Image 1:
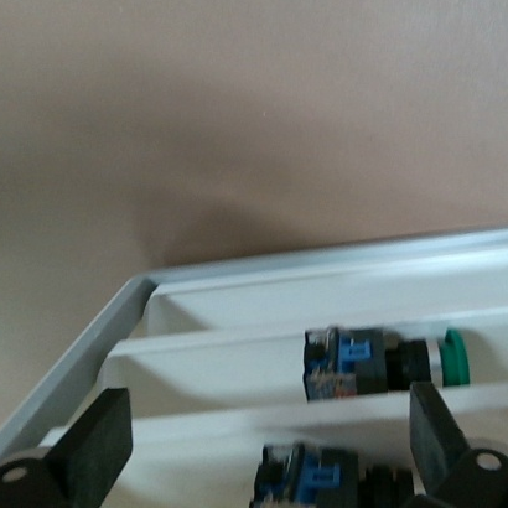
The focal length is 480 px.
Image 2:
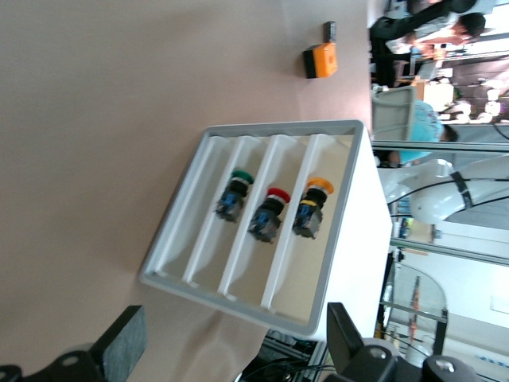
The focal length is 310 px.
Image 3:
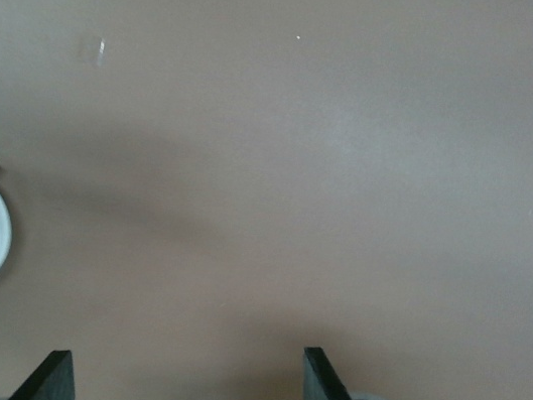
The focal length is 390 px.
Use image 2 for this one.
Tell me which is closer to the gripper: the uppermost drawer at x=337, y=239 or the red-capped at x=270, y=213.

The uppermost drawer is nearest.

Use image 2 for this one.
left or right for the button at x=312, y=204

Looks like right.

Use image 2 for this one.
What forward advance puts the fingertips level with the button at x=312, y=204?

Looks like 243 millimeters.

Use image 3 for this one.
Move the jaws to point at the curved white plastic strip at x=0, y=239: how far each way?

Slide 227 millimeters left and 7 millimeters up.

